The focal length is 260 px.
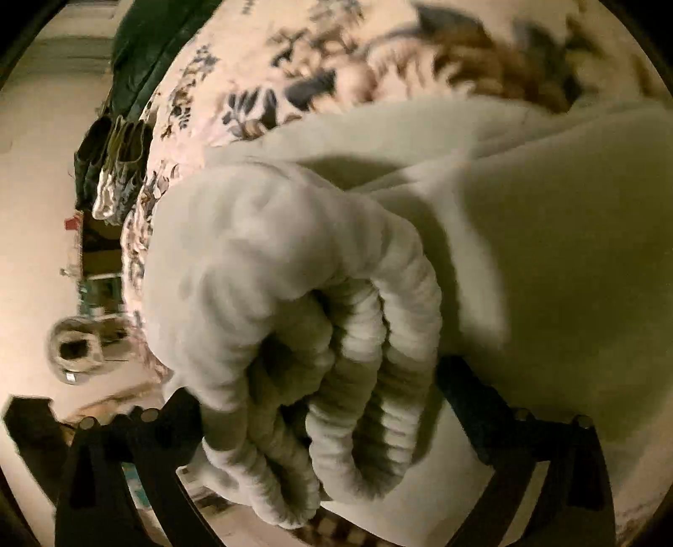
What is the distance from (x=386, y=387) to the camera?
0.096m

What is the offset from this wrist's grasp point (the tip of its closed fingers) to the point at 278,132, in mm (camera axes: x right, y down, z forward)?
(-38, -134, 11)

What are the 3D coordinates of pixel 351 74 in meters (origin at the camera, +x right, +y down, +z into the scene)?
(0.011, -0.158, 0.144)

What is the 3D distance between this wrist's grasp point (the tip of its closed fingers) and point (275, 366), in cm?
5.2

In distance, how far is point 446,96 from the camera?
90mm

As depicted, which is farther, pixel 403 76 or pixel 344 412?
pixel 403 76

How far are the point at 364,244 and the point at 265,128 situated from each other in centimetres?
20.9

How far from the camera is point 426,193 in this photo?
98 mm

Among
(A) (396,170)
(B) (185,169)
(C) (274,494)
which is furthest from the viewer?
(B) (185,169)

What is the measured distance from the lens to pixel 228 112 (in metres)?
0.238

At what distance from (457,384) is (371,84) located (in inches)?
7.46

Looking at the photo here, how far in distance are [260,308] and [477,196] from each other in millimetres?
93

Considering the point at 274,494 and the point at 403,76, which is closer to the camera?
the point at 274,494

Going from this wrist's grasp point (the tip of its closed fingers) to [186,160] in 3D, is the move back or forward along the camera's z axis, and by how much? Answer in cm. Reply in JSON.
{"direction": "forward", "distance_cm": 17.1}

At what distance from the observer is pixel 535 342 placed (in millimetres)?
87

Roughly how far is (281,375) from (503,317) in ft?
0.307

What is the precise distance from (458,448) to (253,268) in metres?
0.140

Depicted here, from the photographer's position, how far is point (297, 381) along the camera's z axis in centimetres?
8.2

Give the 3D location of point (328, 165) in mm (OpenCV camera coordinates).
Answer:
(-4, -64, 128)

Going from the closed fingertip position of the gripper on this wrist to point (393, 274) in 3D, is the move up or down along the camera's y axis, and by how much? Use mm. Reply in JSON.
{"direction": "up", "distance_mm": 39}

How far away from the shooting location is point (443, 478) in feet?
0.378

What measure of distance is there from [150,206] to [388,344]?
49.7 cm

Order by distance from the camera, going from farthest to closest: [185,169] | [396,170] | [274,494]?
1. [185,169]
2. [396,170]
3. [274,494]

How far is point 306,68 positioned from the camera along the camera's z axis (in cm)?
16.8

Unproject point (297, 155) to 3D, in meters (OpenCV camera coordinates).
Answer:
(-0.023, -0.076, 0.135)

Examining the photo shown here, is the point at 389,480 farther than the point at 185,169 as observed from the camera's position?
No

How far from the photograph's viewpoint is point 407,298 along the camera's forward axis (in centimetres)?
7.9
